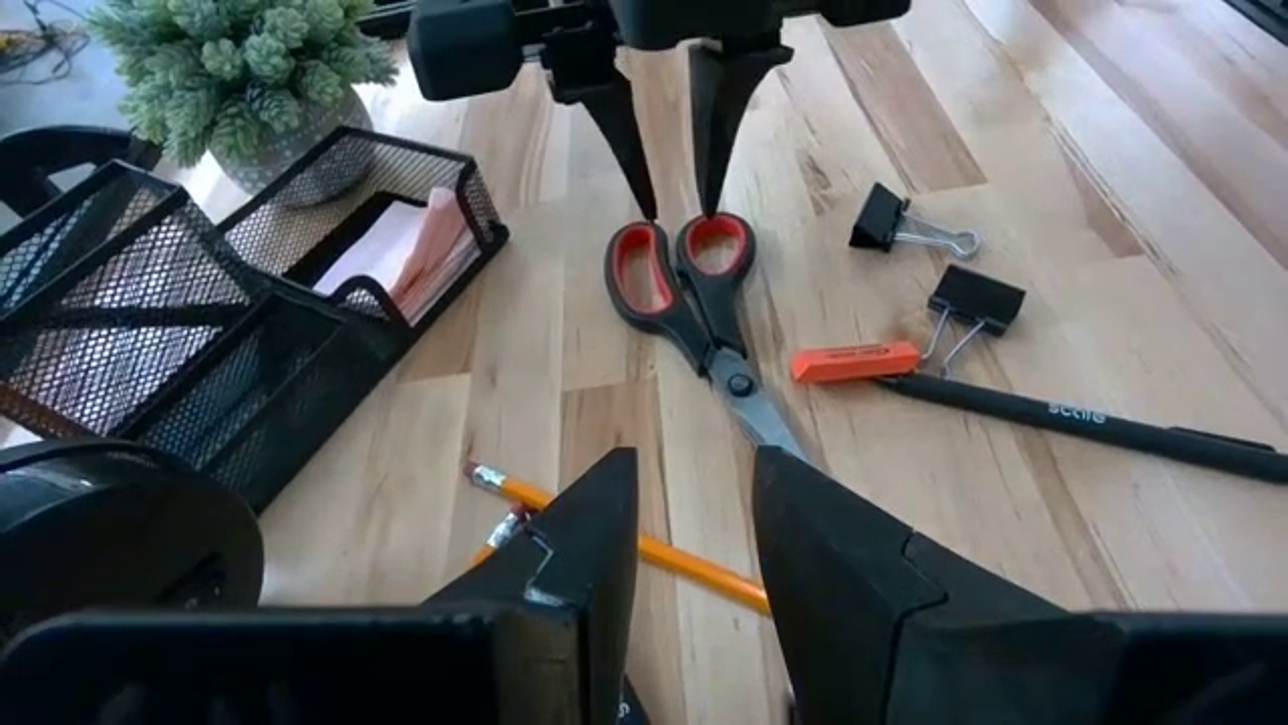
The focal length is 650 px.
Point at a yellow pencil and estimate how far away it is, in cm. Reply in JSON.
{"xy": [697, 568], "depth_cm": 23.0}
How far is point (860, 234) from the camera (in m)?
0.309
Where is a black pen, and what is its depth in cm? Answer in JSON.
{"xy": [1089, 419], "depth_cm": 23.8}
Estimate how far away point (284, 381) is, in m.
0.301
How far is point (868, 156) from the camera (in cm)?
35.4
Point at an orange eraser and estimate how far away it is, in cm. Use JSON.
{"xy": [856, 363], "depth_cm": 25.9}
